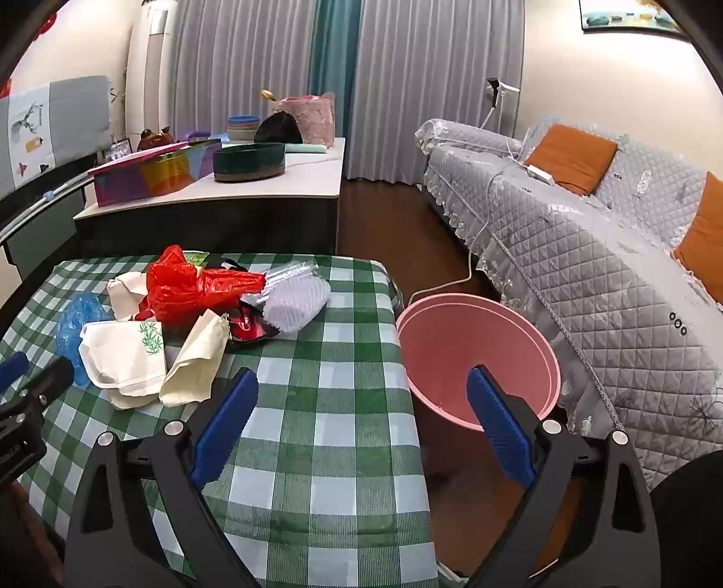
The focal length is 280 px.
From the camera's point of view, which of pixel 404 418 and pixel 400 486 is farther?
pixel 404 418

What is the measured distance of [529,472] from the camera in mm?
53

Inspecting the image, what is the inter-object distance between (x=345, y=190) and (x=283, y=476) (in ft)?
6.353

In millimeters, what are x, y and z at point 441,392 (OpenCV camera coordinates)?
(161, 192, 517)

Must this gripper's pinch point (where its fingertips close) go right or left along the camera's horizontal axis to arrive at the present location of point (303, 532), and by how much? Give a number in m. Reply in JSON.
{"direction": "left", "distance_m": 0.041}

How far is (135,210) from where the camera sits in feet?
1.149

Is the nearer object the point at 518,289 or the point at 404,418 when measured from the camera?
the point at 404,418

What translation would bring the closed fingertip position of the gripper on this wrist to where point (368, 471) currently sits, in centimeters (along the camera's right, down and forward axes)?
(0.5, 9.5, 5.0)

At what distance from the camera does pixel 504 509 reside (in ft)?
1.237

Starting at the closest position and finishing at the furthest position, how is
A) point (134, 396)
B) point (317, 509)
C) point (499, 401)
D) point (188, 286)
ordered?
1. point (499, 401)
2. point (317, 509)
3. point (134, 396)
4. point (188, 286)

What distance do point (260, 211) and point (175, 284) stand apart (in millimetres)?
186

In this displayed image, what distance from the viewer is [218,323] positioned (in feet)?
0.741

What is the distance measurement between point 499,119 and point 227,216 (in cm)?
224.6

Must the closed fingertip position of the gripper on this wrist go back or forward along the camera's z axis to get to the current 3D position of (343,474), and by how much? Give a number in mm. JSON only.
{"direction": "forward", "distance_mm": 47}

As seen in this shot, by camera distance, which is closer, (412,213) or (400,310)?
(400,310)

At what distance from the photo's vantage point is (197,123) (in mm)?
1667

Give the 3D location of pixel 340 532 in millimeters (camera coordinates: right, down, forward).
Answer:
(-14, 161, 139)

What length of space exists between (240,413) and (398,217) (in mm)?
1523

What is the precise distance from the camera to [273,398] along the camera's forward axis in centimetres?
22.5

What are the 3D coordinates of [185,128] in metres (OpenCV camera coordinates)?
(-1.480, -1.421, 1.671)

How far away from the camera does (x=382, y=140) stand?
6.410 ft

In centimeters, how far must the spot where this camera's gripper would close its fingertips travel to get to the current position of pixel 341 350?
15.2

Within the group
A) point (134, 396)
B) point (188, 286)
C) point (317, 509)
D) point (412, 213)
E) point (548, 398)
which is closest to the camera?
point (317, 509)

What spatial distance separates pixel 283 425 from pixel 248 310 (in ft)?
0.430

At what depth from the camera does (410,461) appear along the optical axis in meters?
0.188

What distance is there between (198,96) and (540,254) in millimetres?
2532

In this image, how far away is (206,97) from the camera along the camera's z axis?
155.1 cm
